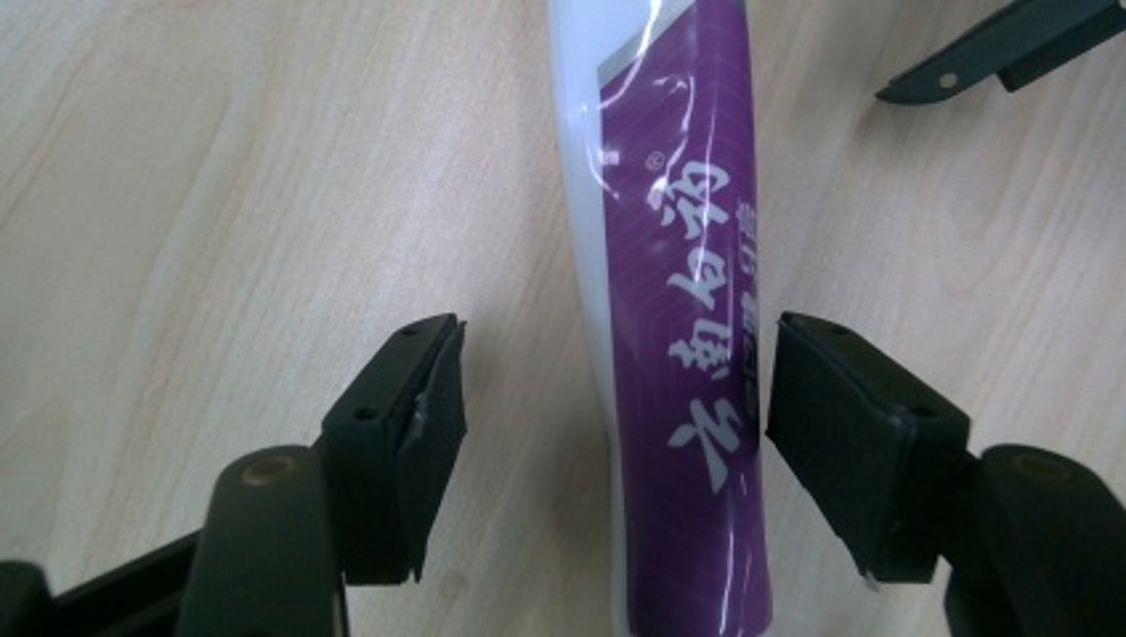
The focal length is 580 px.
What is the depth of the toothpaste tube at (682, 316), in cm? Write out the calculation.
True size: about 2.8 cm
Edges: (588, 322), (757, 312)
Size in the image = sqrt((757 - 588)^2 + (322 - 312)^2) = 169 px
Depth = focal length * true size / size in the image = 580 * 2.8 / 169 = 9.6 cm
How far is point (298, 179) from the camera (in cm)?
11.7
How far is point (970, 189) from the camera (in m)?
0.130
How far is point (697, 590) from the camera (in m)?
0.094
